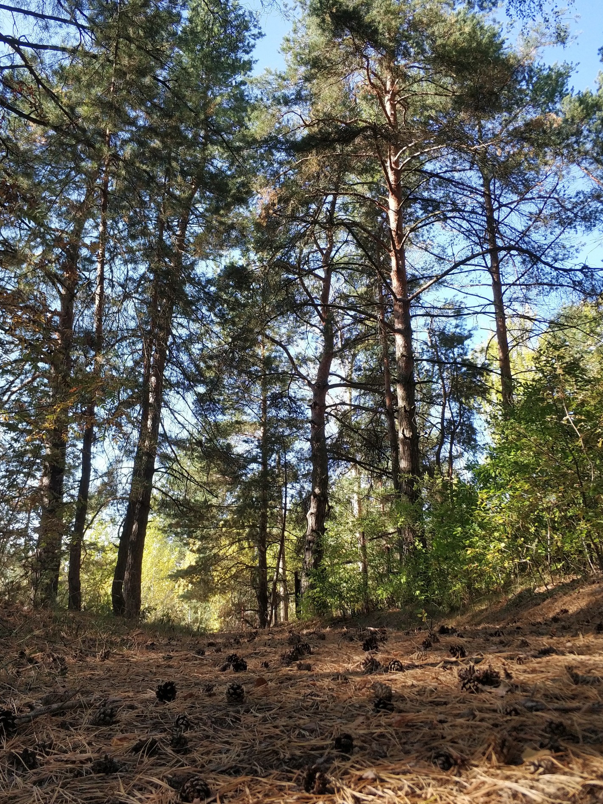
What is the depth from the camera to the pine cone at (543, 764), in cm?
148.9
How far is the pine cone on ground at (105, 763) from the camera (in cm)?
192.3
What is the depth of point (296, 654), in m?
3.893
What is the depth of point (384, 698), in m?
2.277
